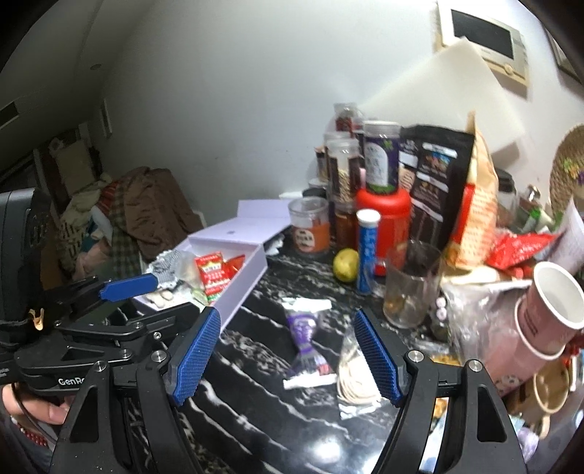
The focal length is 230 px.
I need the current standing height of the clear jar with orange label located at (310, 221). About 109 mm.
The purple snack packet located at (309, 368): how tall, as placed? About 59 mm.
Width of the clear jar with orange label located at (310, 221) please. About 77 mm.
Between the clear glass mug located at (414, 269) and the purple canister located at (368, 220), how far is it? About 112 mm.
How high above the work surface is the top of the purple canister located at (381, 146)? About 267 mm.
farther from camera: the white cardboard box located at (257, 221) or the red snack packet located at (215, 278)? The white cardboard box.
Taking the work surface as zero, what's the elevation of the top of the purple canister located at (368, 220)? About 146 mm.
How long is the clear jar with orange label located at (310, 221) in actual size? About 129 mm.
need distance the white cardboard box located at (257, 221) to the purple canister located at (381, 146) About 408 mm.
